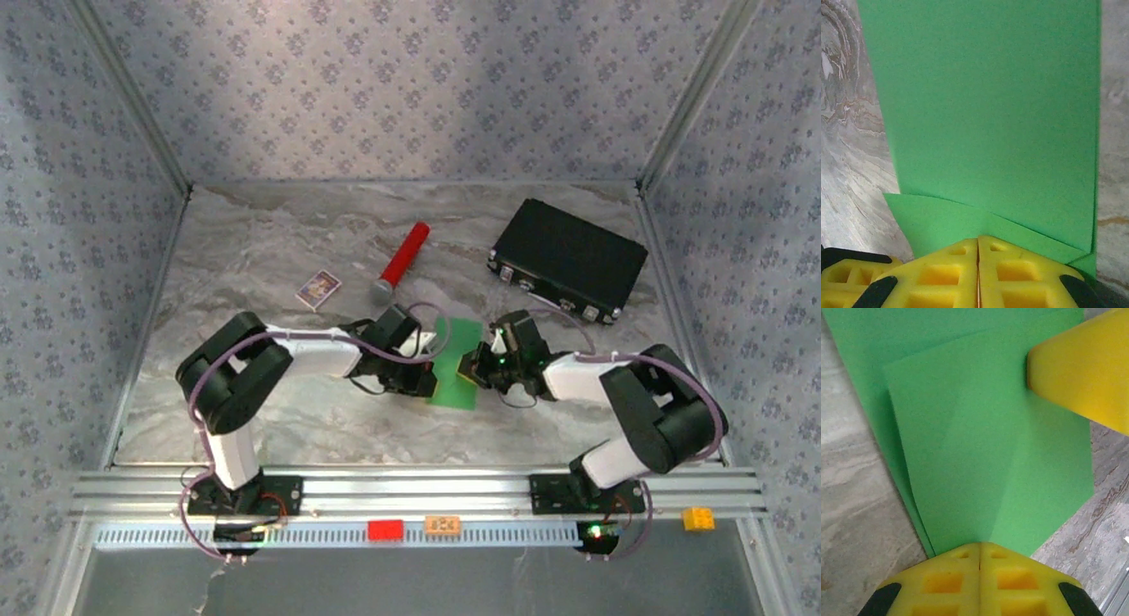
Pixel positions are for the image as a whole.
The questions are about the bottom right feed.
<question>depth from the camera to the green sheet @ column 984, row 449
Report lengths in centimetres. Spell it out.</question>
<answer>Eight centimetres</answer>
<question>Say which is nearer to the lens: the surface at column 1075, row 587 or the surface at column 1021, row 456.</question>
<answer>The surface at column 1075, row 587</answer>
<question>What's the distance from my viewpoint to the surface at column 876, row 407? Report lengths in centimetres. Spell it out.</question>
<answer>Six centimetres</answer>
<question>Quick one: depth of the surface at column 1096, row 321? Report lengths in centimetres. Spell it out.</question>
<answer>Seven centimetres</answer>
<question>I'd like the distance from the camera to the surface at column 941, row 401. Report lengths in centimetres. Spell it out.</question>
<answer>Seven centimetres</answer>
